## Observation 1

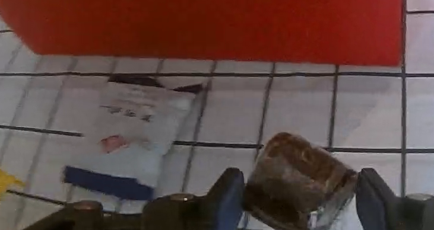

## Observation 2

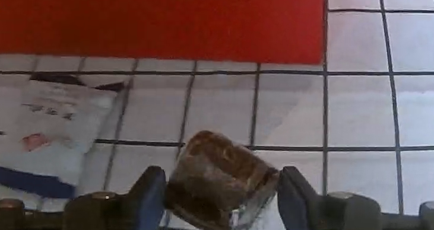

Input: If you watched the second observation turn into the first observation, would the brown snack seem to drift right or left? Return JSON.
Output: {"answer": "right"}
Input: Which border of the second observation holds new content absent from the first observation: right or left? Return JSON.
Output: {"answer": "right"}
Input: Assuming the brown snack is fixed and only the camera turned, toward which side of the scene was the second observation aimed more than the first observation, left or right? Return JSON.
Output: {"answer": "right"}
